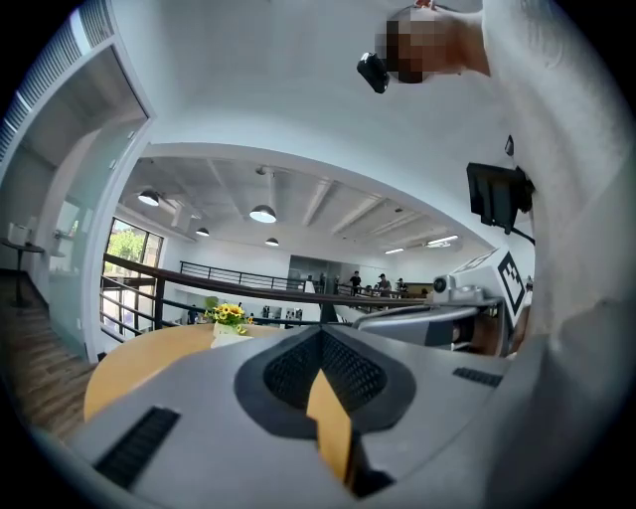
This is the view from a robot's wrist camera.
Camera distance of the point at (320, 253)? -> 6.14m.
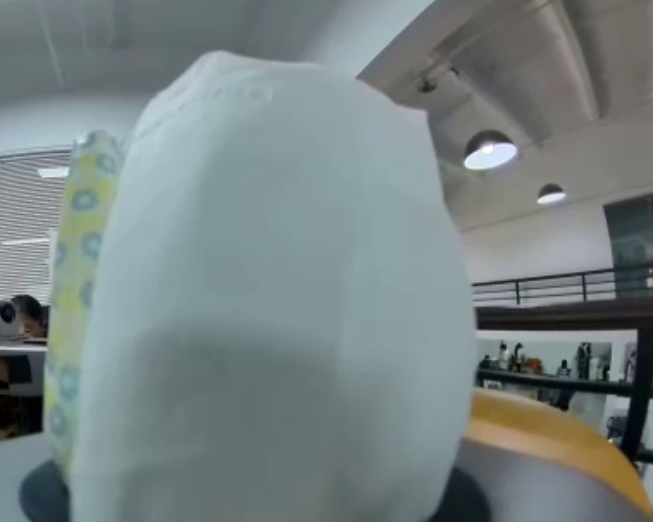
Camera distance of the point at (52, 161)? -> 1.11m.
